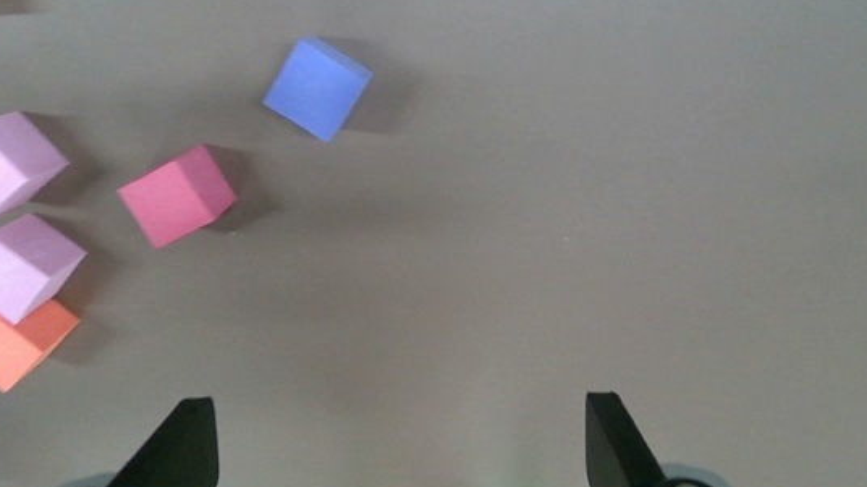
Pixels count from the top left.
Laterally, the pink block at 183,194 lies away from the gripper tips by 201 millimeters left.
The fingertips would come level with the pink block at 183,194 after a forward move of 357 millimeters.
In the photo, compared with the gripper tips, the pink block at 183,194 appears higher.
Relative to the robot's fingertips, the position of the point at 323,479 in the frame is lower.
